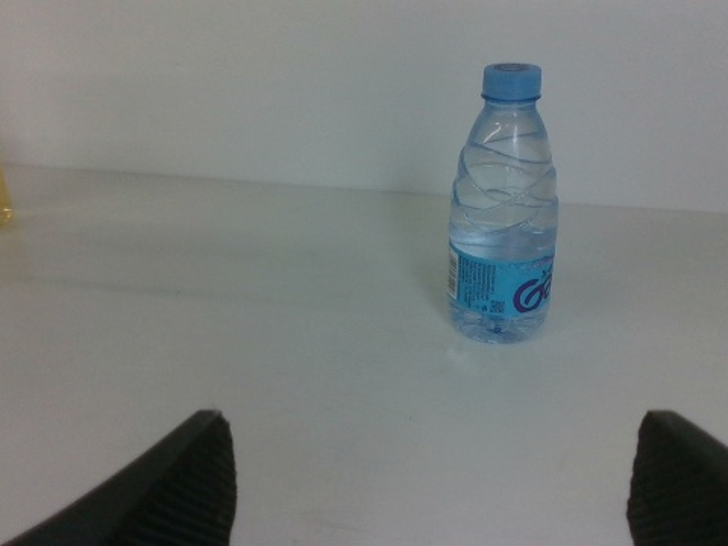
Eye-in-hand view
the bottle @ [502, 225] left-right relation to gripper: right
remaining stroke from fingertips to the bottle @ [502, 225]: 27 centimeters
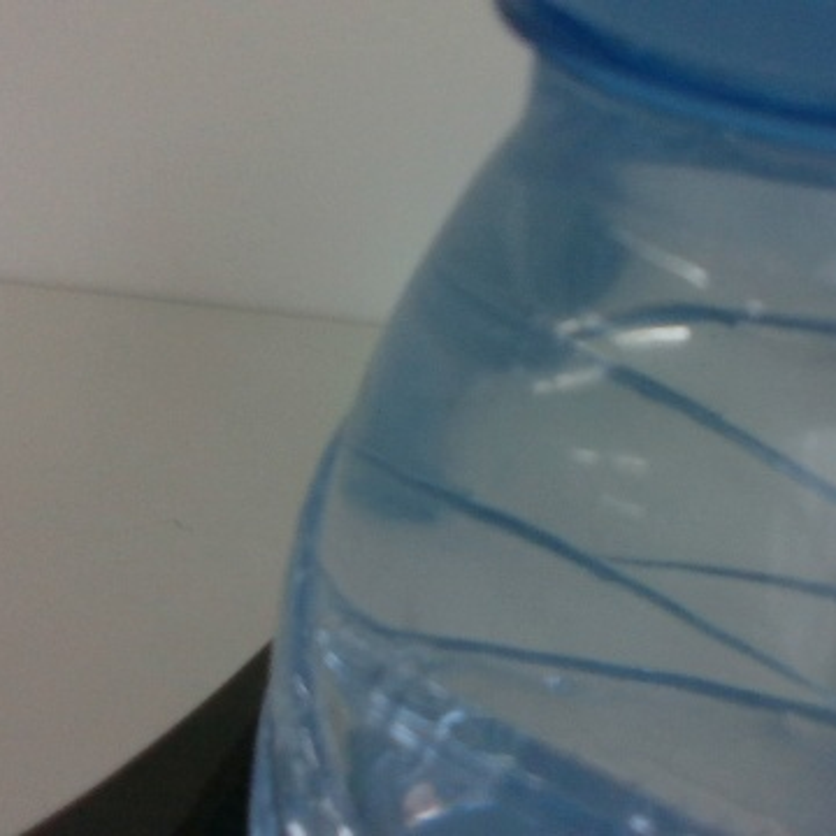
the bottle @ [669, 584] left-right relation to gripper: right
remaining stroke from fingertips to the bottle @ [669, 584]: 11 centimeters
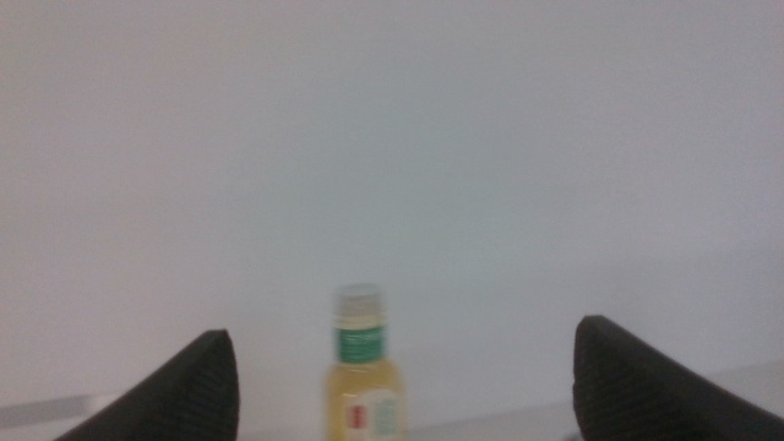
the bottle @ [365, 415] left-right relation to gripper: left
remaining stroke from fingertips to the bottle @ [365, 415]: 26 centimeters
